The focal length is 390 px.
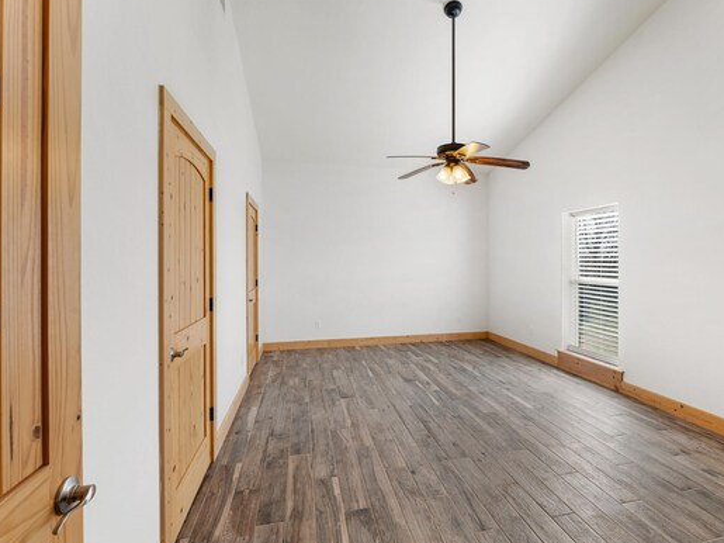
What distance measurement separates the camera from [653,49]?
345 centimetres

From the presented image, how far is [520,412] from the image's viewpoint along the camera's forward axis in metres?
3.35

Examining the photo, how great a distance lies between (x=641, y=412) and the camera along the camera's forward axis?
3.27 m

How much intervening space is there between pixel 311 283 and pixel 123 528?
4.81 m

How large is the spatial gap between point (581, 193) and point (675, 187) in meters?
1.13

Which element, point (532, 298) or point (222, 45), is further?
point (532, 298)

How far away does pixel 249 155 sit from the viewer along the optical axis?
4.62 m

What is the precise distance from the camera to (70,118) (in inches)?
32.3

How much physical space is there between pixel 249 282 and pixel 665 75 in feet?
15.7

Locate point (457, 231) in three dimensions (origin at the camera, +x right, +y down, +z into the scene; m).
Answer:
(1.65, -0.68, 6.52)

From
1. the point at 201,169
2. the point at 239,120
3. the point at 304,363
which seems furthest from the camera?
the point at 304,363

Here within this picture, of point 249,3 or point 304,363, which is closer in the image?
point 249,3

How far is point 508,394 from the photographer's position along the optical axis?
3.83 meters

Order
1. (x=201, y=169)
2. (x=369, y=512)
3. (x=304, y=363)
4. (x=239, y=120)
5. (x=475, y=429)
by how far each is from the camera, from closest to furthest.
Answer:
(x=369, y=512), (x=201, y=169), (x=475, y=429), (x=239, y=120), (x=304, y=363)

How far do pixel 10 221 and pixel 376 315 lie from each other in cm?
577

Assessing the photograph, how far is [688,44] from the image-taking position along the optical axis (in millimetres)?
3127

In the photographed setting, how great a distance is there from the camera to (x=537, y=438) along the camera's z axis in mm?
2850

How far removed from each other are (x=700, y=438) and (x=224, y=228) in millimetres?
4065

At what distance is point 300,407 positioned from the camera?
12.0ft

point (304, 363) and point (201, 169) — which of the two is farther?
point (304, 363)

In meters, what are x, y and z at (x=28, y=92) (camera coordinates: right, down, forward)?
(-0.54, -0.29, 0.68)

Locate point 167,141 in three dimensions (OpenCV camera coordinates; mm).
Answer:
(-880, -593, 1862)

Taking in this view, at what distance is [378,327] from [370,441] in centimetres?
343
